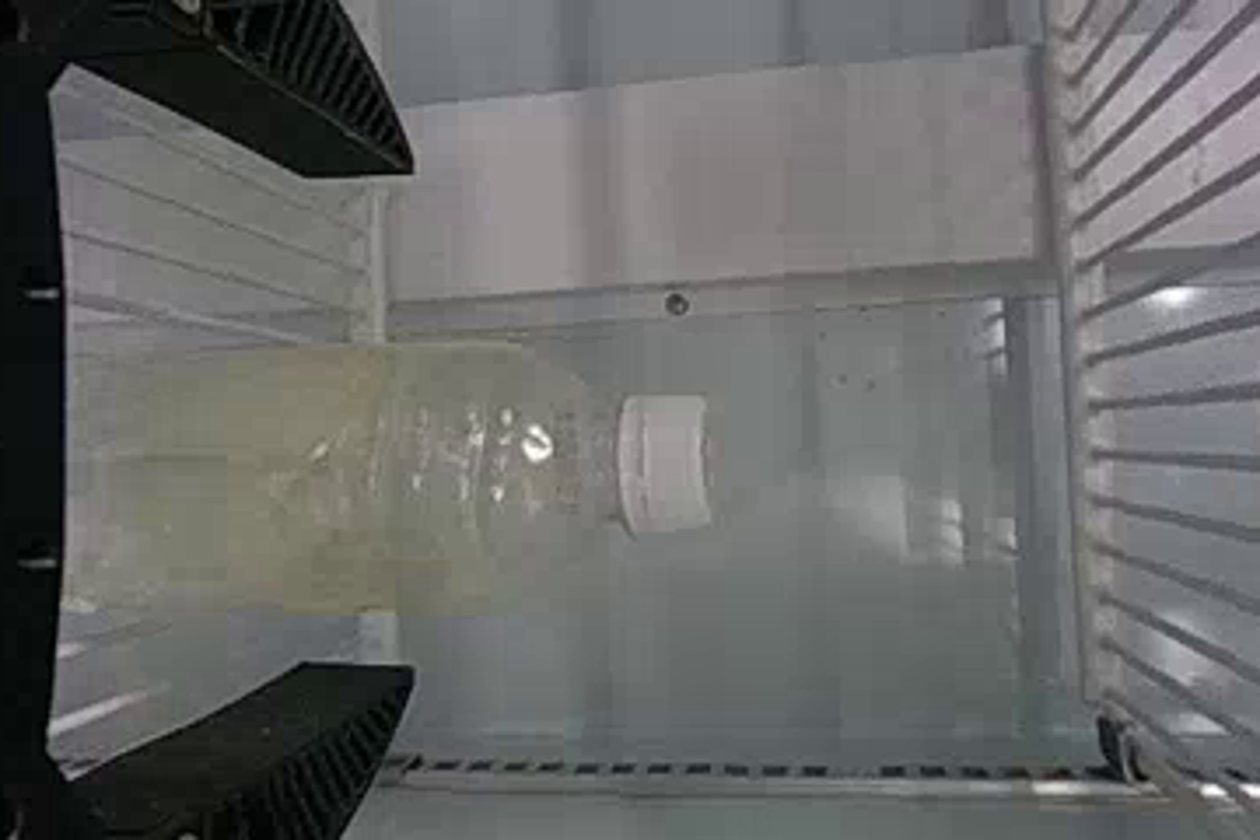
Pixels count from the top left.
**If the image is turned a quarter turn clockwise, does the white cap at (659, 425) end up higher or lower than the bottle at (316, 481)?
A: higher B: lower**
B

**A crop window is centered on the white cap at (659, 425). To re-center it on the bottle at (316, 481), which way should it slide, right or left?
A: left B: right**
A

